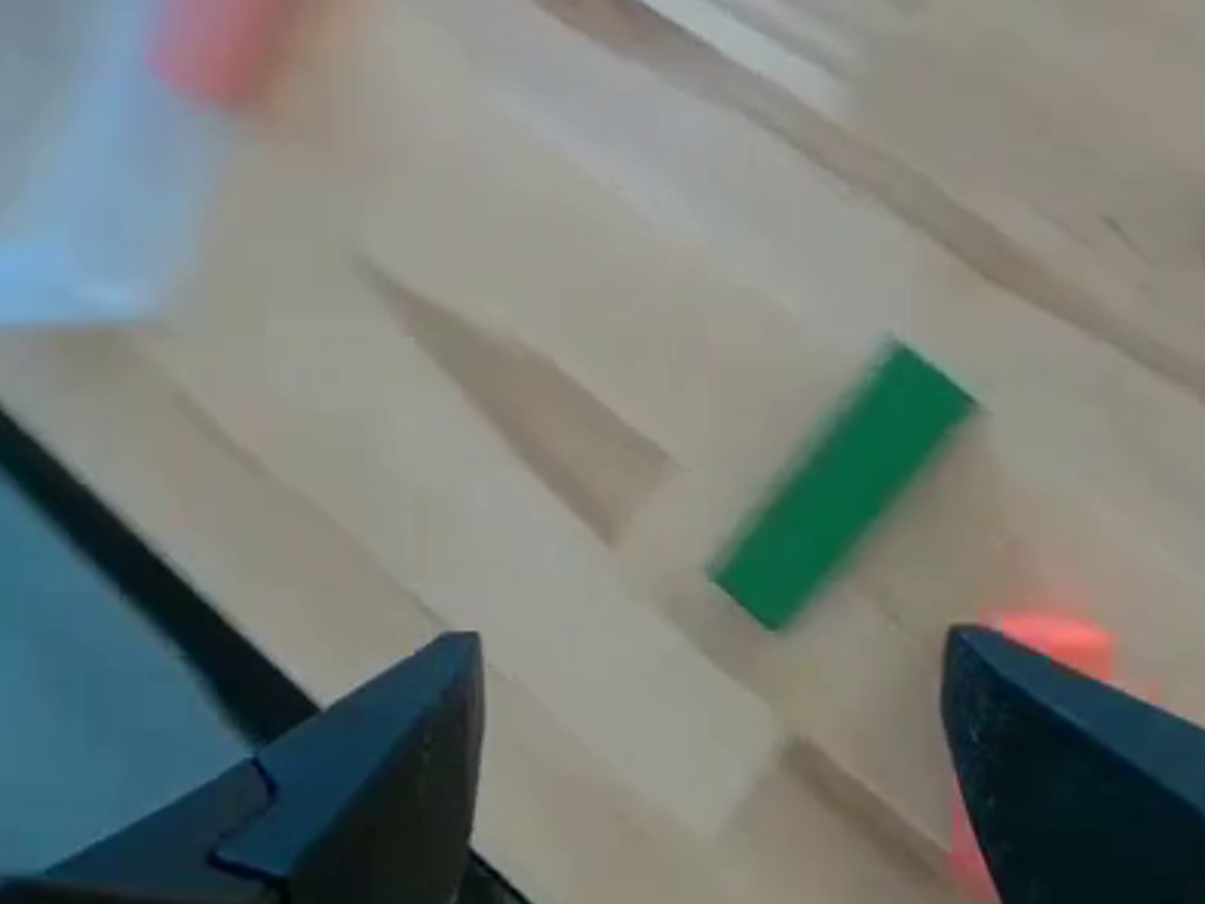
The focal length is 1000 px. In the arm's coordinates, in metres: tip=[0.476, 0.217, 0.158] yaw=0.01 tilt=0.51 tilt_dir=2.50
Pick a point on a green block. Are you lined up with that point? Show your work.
Green block: pixel (893, 424)
Where the gripper would land: (924, 537)
Offset right in the image ≈ -0.006 m
Offset up in the image ≈ 0.028 m
Image right, in the arm's axes = (cos(yaw), sin(yaw)) = (cos(0.01), sin(0.01)) = (1.000, 0.010)
Image up, in the arm's axes = (-sin(yaw), cos(yaw)) = (-0.010, 1.000)
Move = offset right · image right + offset up · image up = -0.006 · (1.000, 0.010) + 0.028 · (-0.010, 1.000) = (-0.006, 0.028) m
Goal = tip + move = (0.476, 0.217) + (-0.006, 0.028) = (0.470, 0.245) m
Length of the move = √((-0.006)² + 0.028²) = 0.029 m
Lined up (within 0.02 m)? 0.029 ≥ 0.02, so no
